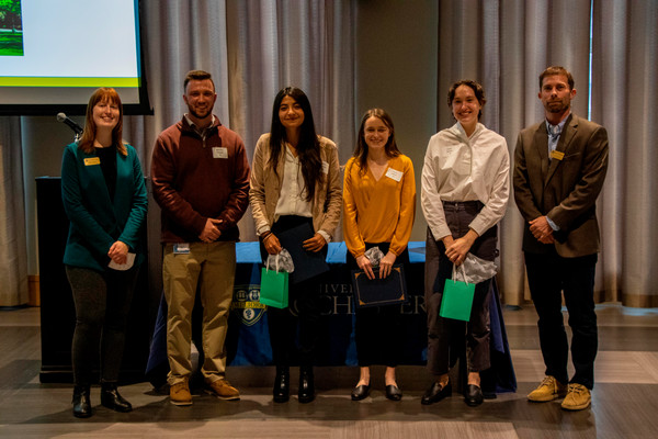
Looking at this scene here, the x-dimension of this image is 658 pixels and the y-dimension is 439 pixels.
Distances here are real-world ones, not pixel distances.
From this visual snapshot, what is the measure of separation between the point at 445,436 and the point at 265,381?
102 centimetres

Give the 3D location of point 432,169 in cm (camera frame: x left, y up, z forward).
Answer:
(-48, 23, 281)

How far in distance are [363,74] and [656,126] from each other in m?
2.23

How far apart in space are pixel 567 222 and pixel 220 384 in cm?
174

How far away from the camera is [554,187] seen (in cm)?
271

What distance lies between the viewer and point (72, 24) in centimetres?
434

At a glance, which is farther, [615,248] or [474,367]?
[615,248]

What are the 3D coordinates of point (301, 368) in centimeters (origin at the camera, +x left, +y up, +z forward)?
(13, -71, 291)

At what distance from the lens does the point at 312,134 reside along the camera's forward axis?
2.88 meters

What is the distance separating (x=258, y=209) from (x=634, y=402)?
1.95 meters

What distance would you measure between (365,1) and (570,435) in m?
3.54

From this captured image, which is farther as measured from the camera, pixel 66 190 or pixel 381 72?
pixel 381 72

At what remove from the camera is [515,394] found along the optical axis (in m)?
2.94

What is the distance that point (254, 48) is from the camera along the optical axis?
4641mm

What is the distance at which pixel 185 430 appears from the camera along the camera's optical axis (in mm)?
2557

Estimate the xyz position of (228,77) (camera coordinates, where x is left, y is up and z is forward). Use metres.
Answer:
(0.77, 1.09, 4.69)

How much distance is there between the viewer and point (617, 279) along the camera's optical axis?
472cm

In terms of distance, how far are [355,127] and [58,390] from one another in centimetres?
283

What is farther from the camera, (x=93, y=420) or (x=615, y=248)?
(x=615, y=248)

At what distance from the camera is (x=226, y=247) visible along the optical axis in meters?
2.90

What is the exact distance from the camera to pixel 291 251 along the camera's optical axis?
9.29 ft
